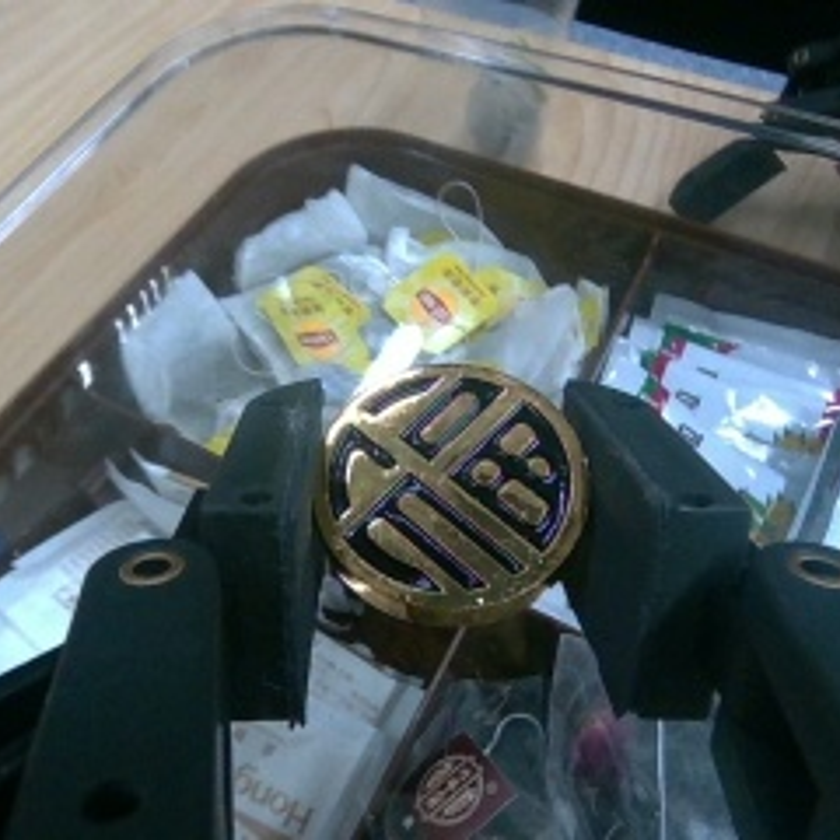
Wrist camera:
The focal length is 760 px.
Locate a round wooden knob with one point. not visible
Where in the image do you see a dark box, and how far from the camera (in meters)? x=649, y=215, 0.227 meters
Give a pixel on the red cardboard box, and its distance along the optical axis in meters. not in frame
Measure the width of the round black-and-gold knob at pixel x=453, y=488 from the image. 0.032 meters
